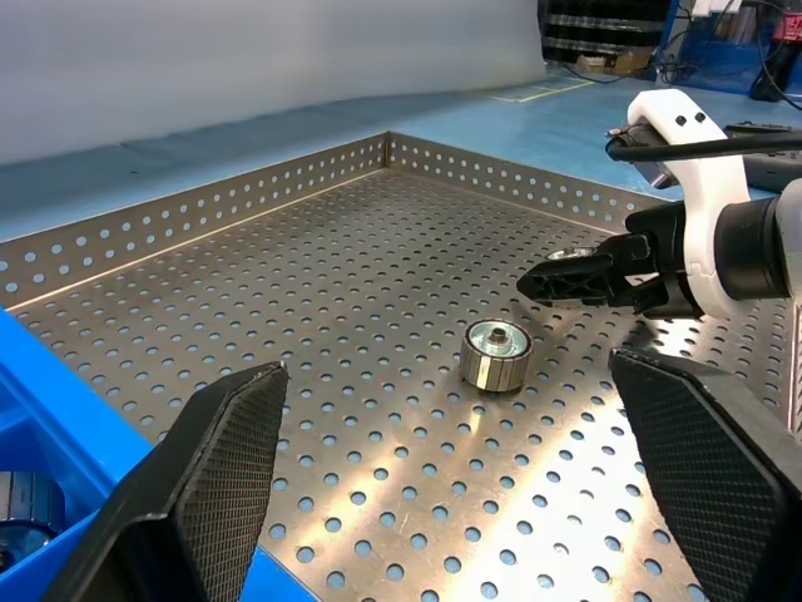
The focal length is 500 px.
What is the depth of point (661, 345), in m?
0.303
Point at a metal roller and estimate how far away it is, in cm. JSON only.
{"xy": [496, 348], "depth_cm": 24.6}
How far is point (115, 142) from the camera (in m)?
0.554
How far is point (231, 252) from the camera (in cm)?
36.4
